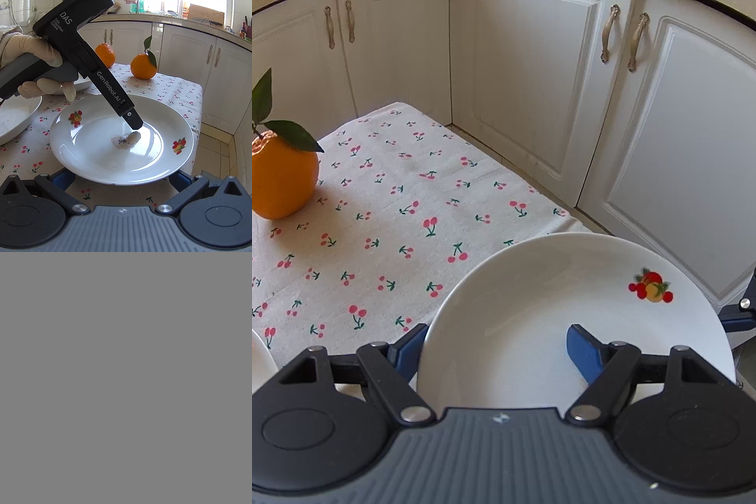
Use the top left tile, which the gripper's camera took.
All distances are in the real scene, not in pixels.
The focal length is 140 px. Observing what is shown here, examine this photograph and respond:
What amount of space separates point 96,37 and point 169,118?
1230mm

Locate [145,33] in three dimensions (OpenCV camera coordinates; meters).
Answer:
(0.150, -0.686, 0.905)

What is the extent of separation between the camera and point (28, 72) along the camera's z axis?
13.5 cm

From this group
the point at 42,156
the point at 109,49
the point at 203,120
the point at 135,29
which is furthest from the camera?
the point at 203,120

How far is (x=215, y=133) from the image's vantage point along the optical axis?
3.374 ft

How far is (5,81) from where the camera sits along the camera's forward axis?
128 millimetres

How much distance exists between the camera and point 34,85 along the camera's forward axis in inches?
5.84

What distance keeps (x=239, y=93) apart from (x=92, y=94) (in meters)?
1.015

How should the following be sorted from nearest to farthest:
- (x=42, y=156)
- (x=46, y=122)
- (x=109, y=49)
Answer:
(x=42, y=156), (x=46, y=122), (x=109, y=49)

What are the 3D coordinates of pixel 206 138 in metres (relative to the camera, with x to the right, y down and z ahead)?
(0.651, 0.097, 1.041)

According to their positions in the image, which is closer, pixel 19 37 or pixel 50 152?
pixel 19 37

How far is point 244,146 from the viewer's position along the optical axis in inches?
27.34

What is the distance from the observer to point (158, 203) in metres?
0.129

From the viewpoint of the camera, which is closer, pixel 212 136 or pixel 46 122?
pixel 46 122

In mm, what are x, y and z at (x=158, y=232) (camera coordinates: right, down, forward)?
(12, 39, 41)

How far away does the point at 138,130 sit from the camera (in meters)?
0.190

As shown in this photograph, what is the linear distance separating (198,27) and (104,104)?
90.7cm

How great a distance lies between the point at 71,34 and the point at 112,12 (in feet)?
5.454

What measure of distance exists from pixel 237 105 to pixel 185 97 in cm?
82.4

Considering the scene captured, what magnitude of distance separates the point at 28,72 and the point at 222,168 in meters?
1.091

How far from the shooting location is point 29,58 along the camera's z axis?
0.127 m

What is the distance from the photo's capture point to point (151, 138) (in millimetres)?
179
